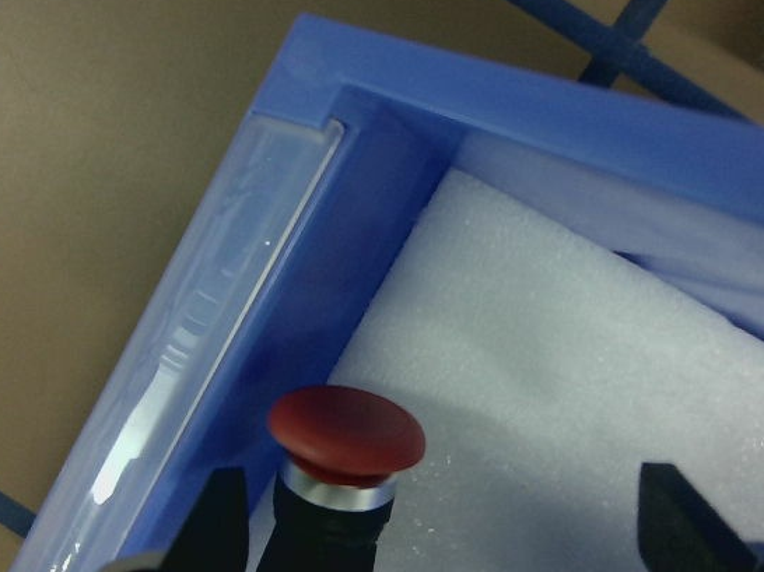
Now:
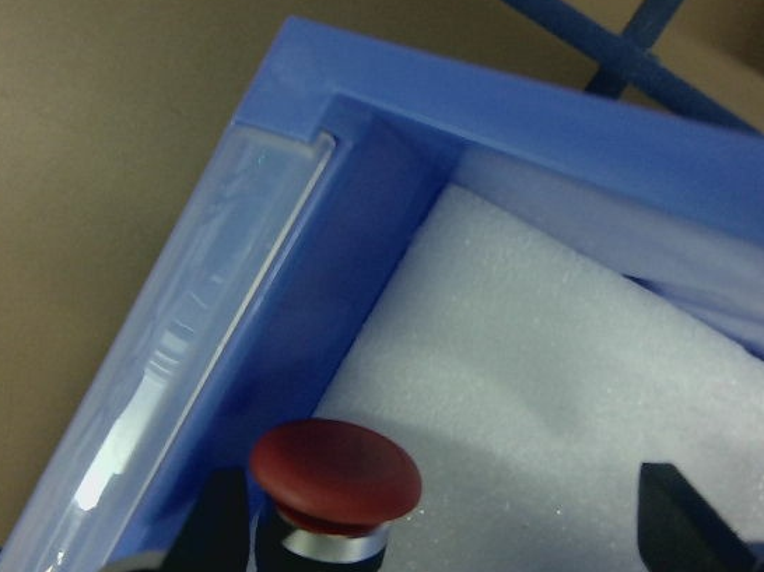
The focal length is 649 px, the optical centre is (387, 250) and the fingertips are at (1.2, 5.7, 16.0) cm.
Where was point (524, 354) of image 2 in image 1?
[521, 326]
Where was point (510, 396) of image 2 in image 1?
[508, 365]
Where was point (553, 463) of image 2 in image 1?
[549, 427]
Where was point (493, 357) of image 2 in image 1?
[492, 329]
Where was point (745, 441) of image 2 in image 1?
[729, 406]
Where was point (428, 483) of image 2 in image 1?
[433, 445]
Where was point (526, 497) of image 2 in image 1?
[524, 458]
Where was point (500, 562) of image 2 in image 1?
[500, 519]
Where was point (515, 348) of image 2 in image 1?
[513, 321]
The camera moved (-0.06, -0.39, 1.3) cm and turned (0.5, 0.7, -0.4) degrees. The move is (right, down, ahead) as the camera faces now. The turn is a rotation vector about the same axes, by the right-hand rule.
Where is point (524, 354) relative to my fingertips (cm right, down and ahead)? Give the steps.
Match in image 1: (521, 326)
Lens distortion: small
Without the rotation = (521, 326) rotated by (-0.5, -0.7, 0.4) degrees = (512, 332)
Disparity in y = 332 - 354 = -22 px
Pixels from centre = 332 - 250 = 82 px
Depth = (focal length * move down - pixels from centre * move ahead) / disparity = (649 * (-0.39) - 82 * 1.3) / (-22) = (-253.11 - 106.6) / (-22) = -359.71 / (-22) = 16.4 cm
Right of the camera = (x - centre x) * depth / focal length = (524 - 387) * 16.4 / 649 = 3.5 cm
Down from the camera = (y - centre y) * depth / focal length = (354 - 250) * 16.4 / 649 = 2.6 cm
From the fingertips = (right, down, depth) - fingertips = (3.5, 2.6, 16.4) - (1.2, 5.7, 16.0) = (2.3, -3.1, 0.4) cm
Would the fingertips close on that exact spot? no
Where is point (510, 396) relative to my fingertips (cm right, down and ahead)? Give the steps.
Match in image 1: (508, 365)
Lens distortion: small
Without the rotation = (508, 365) rotated by (-0.5, -0.7, 0.4) degrees = (499, 371)
Disparity in y = 371 - 396 = -25 px
Pixels from centre = 371 - 250 = 121 px
Depth = (focal length * move down - pixels from centre * move ahead) / disparity = (649 * (-0.39) - 121 * 1.3) / (-25) = (-253.11 - 157.3) / (-25) = -410.41 / (-25) = 16.4 cm
Right of the camera = (x - centre x) * depth / focal length = (510 - 387) * 16.4 / 649 = 3.1 cm
Down from the camera = (y - centre y) * depth / focal length = (396 - 250) * 16.4 / 649 = 3.7 cm
From the fingertips = (right, down, depth) - fingertips = (3.1, 3.7, 16.4) - (1.2, 5.7, 16.0) = (1.9, -2.0, 0.4) cm
Would the fingertips close on that exact spot? no
